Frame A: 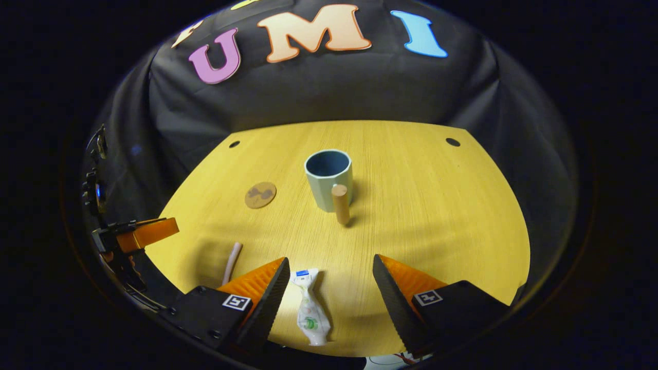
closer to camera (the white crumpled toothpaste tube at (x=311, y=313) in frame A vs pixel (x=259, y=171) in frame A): the white crumpled toothpaste tube at (x=311, y=313) in frame A
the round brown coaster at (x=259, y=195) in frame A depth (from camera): 14.6in
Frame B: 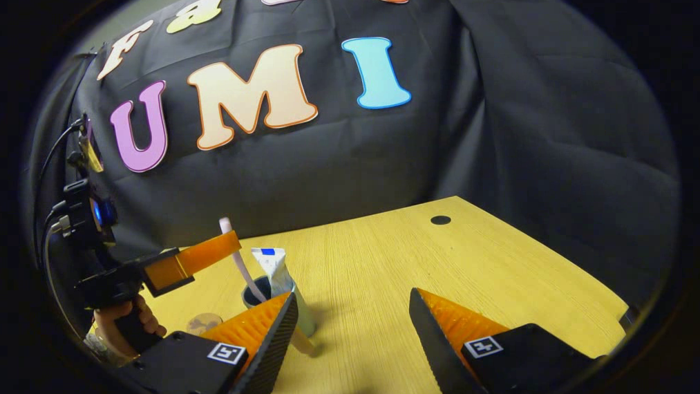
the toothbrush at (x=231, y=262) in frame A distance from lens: 9.6in
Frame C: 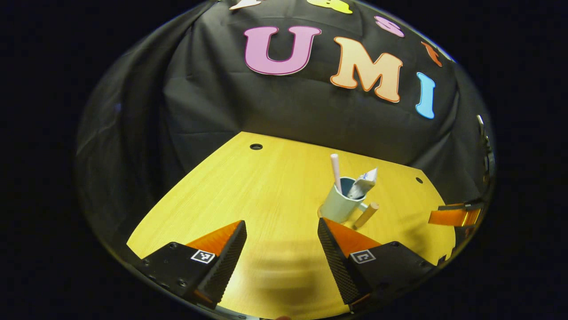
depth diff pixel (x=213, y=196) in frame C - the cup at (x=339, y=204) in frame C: 3.2in
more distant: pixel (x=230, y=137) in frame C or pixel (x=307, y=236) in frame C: pixel (x=230, y=137) in frame C
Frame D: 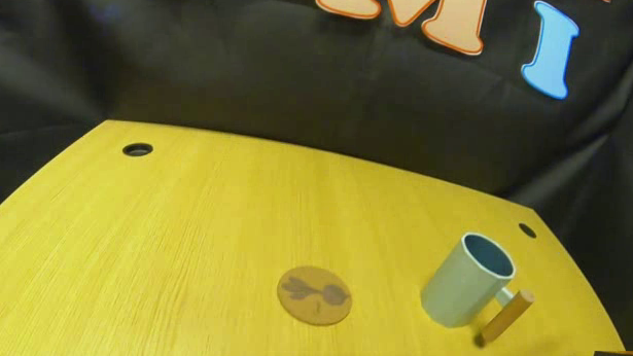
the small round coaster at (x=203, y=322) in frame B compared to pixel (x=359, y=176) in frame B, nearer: the small round coaster at (x=203, y=322) in frame B
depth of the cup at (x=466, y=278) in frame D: 11.7in
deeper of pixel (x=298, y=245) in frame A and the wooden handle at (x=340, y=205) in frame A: pixel (x=298, y=245) in frame A
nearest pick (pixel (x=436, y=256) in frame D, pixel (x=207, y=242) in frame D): pixel (x=207, y=242) in frame D
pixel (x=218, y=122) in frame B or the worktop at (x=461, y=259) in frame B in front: the worktop at (x=461, y=259) in frame B
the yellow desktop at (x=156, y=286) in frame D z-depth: 10.9in
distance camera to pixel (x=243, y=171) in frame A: 17.9in
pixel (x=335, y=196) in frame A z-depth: 8.4in
